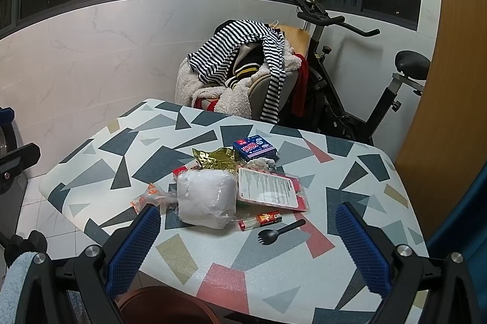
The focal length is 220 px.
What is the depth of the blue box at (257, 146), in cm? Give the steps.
Real size ≈ 9.7 cm
Edge pixels: (234, 149), (272, 145)
Size in the image = √((272 − 234)² + (149 − 145)²) = 38 px
Distance from the camera = focal length × real size ÷ size in the image = 220 × 9.7 ÷ 38 = 56.2 cm
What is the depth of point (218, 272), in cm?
30.8
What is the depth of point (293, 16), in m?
1.43
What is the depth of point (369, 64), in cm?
115.8
